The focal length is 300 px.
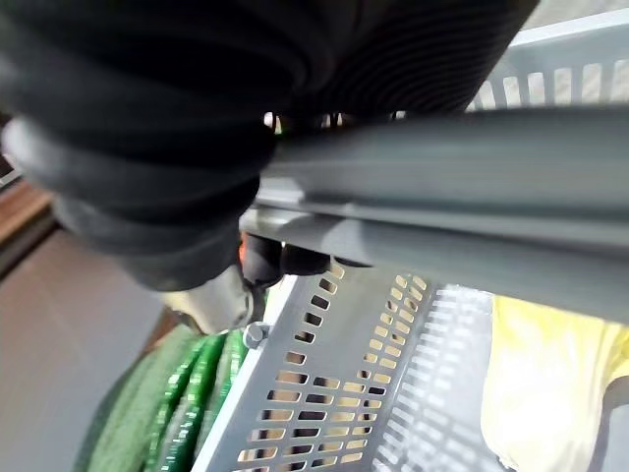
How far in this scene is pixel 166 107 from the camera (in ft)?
0.14

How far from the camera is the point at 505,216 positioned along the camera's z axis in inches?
2.19

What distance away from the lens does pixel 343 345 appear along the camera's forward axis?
243 millimetres

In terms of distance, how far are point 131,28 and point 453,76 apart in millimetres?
61

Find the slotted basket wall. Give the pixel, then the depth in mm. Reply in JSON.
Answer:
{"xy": [393, 394], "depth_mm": 276}

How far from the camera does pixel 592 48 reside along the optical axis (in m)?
0.14

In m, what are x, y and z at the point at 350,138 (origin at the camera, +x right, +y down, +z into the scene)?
(0.009, -0.023, 0.063)

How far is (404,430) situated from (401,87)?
11.02 inches

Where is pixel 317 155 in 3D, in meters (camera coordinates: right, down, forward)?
(0.002, -0.021, 0.068)

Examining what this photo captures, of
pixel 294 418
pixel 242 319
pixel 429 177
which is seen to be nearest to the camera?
pixel 429 177

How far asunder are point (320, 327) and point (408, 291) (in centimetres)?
10.5

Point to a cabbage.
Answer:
(550, 384)

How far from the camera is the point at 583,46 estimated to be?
14.4 cm

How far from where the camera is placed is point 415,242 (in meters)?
0.07

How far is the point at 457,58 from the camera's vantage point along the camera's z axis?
0.199 feet

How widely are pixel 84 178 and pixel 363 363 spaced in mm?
254

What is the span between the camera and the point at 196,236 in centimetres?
6.2

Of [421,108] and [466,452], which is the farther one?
[466,452]

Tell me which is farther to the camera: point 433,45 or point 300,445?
point 300,445
